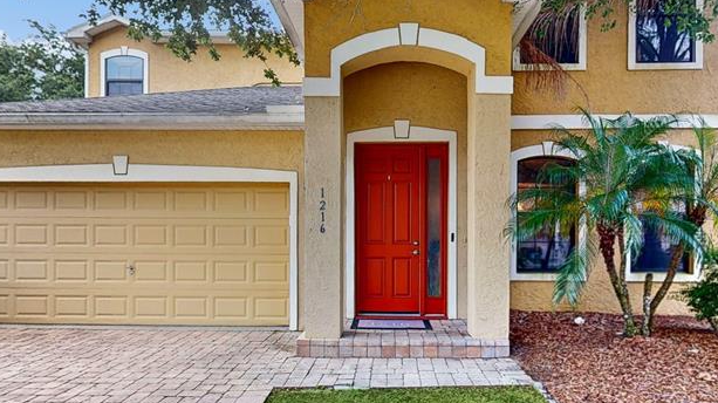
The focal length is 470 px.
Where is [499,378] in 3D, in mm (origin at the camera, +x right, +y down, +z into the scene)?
(1555, 1927, 5179)

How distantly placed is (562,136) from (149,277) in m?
7.06

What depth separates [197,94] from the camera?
9.60 meters

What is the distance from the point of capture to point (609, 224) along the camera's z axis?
5.67 m

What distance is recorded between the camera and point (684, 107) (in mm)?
7489

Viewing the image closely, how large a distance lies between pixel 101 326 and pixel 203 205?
2.51 metres

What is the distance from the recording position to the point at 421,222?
7.28m

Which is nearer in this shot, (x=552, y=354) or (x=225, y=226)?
(x=552, y=354)

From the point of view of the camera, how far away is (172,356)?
6327 millimetres

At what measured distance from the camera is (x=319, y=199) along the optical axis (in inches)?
231

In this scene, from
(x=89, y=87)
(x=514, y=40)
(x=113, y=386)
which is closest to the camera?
(x=113, y=386)

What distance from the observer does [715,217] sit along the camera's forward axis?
18.4ft

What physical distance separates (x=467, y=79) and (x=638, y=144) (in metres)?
2.31

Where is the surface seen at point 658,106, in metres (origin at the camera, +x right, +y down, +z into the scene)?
(4.99, -1.59, 7.52)

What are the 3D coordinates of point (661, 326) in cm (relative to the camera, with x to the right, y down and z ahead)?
(448, 183, 683)

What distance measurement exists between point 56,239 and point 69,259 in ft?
1.29

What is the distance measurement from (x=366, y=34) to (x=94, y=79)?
36.0 ft

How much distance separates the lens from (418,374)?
5.39 m

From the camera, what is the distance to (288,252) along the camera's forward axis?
767 centimetres

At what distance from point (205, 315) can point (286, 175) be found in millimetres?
2598

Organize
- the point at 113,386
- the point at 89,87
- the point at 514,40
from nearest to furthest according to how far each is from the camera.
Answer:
the point at 113,386, the point at 514,40, the point at 89,87

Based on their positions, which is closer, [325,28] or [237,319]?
[325,28]

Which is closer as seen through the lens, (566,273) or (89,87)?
(566,273)
